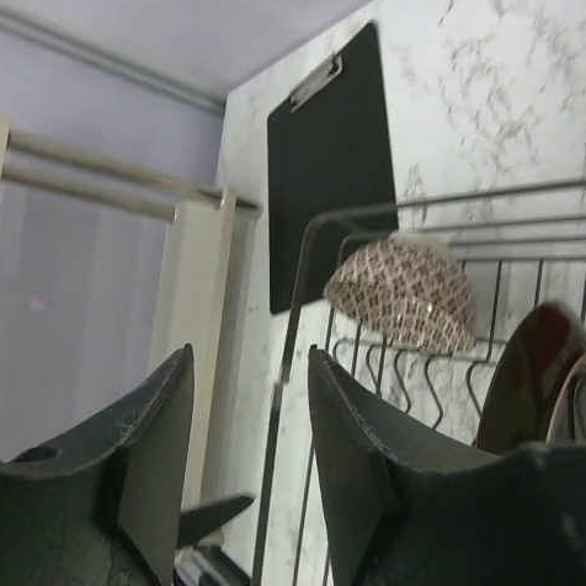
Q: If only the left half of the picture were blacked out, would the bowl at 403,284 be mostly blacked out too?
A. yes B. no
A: B. no
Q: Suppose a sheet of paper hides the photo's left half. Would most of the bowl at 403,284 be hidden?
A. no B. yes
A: A. no
